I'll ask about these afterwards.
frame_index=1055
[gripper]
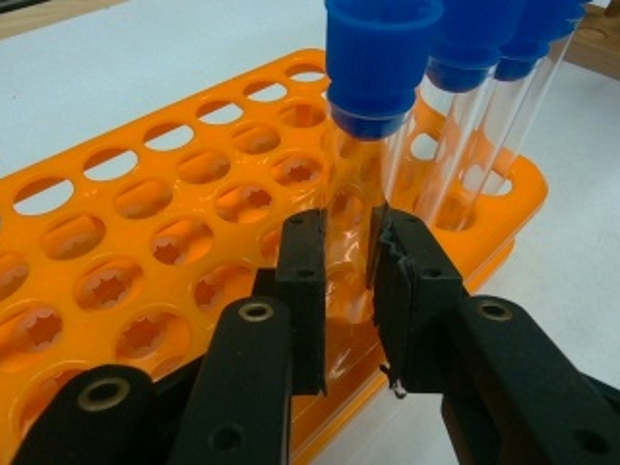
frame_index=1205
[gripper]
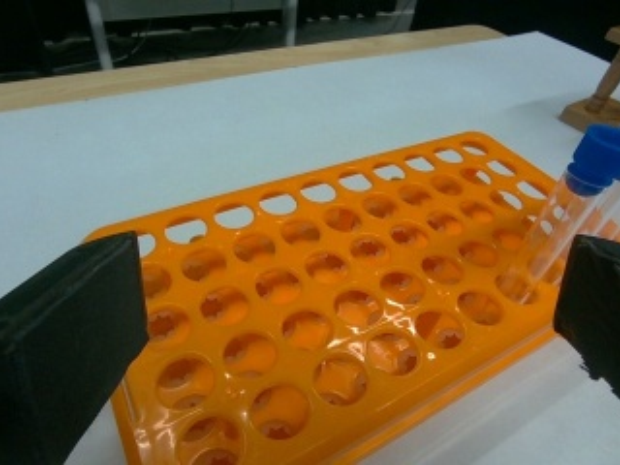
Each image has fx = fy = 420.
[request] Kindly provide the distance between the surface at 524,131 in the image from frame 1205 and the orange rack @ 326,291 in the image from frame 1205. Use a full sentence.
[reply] The straight-line distance between the surface at 524,131 in the image from frame 1205 and the orange rack @ 326,291 in the image from frame 1205 is 0.31 metres.
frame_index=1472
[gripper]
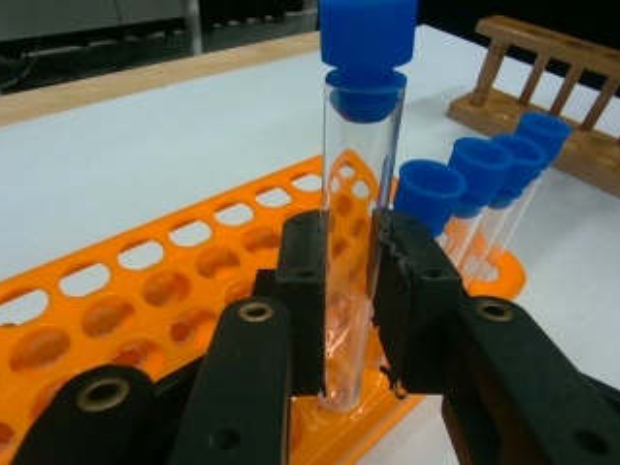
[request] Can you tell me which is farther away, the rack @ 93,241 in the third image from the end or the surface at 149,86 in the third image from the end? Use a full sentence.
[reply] Of the two, the rack @ 93,241 in the third image from the end and the surface at 149,86 in the third image from the end, the farther is the surface at 149,86 in the third image from the end.
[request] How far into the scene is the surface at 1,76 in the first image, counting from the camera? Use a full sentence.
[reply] Judging by eye, the surface at 1,76 in the first image is 0.26 metres from the camera.
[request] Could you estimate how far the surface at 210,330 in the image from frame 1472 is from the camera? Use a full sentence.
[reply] The surface at 210,330 in the image from frame 1472 appears at a camera distance of 0.15 metres.
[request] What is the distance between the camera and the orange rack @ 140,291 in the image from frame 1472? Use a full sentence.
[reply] The camera is separated from the orange rack @ 140,291 in the image from frame 1472 by 0.16 metres.
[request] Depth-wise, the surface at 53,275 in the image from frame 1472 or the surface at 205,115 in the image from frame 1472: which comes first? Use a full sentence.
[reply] Of the surface at 53,275 in the image from frame 1472 and the surface at 205,115 in the image from frame 1472, the lower depth value goes to the surface at 53,275 in the image from frame 1472.
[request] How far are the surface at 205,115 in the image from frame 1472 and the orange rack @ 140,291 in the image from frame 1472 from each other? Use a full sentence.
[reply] As the crow flies, the surface at 205,115 in the image from frame 1472 to the orange rack @ 140,291 in the image from frame 1472 is 0.23 metres.
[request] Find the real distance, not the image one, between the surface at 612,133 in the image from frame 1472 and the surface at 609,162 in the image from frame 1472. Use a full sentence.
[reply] The direct distance between the surface at 612,133 in the image from frame 1472 and the surface at 609,162 in the image from frame 1472 works out to 0.09 metres.
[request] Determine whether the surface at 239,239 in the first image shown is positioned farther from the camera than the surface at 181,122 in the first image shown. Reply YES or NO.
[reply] NO
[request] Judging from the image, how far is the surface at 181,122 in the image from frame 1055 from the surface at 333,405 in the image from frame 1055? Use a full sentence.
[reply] The segment joining the surface at 181,122 in the image from frame 1055 and the surface at 333,405 in the image from frame 1055 has a length of 0.12 metres.
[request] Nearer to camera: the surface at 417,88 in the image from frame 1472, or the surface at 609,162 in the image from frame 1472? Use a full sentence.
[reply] Between the surface at 417,88 in the image from frame 1472 and the surface at 609,162 in the image from frame 1472, the lens is nearest to the surface at 609,162 in the image from frame 1472.
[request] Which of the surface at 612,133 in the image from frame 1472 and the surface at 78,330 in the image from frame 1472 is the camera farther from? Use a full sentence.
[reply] Between the surface at 612,133 in the image from frame 1472 and the surface at 78,330 in the image from frame 1472, the more distant from the lens is the surface at 612,133 in the image from frame 1472.
